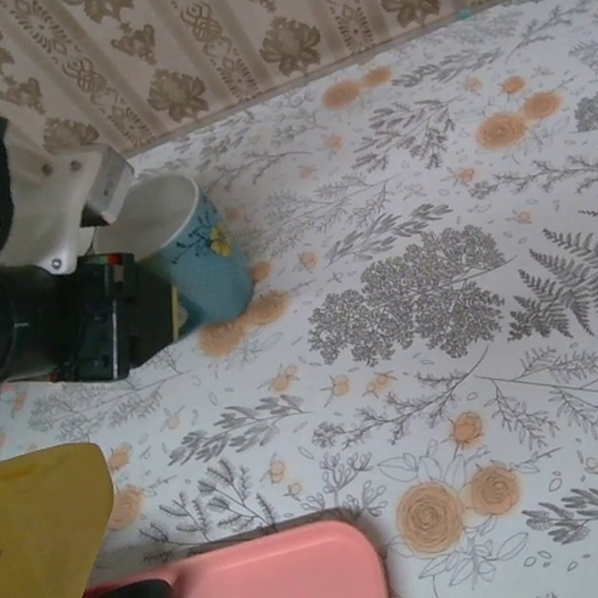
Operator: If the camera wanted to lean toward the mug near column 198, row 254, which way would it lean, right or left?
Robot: Left
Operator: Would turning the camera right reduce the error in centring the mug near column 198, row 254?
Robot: No
